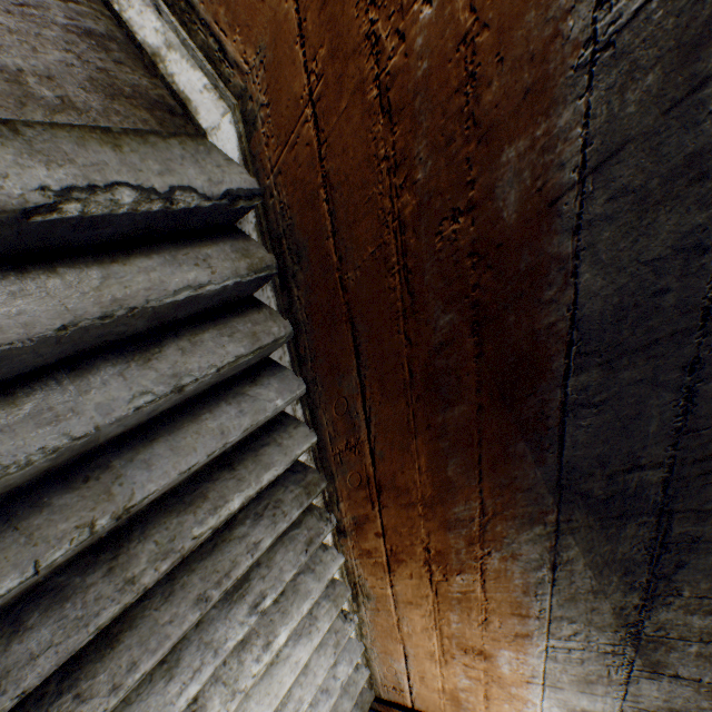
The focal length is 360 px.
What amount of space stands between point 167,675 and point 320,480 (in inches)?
39.1

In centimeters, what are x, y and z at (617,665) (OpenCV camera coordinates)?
(102, 120, 138)

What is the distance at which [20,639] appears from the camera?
3.36 feet

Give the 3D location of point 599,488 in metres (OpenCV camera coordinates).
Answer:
(0.79, 0.43, 1.15)

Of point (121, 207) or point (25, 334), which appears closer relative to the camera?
point (25, 334)

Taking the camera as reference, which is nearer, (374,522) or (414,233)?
(414,233)

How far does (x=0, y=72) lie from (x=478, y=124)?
1385mm

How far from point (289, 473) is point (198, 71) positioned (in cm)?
184

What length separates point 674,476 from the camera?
3.33 ft

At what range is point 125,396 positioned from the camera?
1145 millimetres

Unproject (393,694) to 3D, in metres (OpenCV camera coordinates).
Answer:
(0.28, 2.52, 2.65)

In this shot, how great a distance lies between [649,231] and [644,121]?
0.78ft

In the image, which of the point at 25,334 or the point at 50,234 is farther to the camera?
the point at 50,234

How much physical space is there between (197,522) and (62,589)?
16.5 inches

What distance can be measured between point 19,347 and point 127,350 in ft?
0.99

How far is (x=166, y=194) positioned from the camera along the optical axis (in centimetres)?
118

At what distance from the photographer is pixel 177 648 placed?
4.84 feet

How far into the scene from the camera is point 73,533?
1064 mm

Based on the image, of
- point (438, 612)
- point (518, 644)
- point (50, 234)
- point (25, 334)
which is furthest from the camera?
point (438, 612)

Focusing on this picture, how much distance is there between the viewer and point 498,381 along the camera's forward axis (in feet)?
3.96

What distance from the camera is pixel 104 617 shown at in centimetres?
115

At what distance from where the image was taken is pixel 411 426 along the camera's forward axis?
1514 millimetres

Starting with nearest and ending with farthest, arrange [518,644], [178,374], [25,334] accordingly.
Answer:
[25,334], [178,374], [518,644]
